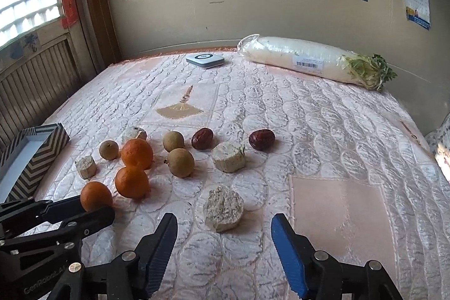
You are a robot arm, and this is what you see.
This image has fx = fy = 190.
Which side of the frame, left or right, would you cut away to lose the pale rough chunk while keeping the wrapped radish? left
Which would a vertical shutter slit moving right-to-left across the frame expose last, the wrapped radish or the pale rough chunk? the pale rough chunk
Does a band rising from the image's bottom edge touch the wrapped radish before it touches the pale rough chunk? no
If the camera moved only as far as the pale rough chunk is away, would it still fall short of the wrapped radish? yes
After a quarter turn clockwise of the image, which of the pale rough chunk or the wrapped radish lies closer to the left edge? the pale rough chunk
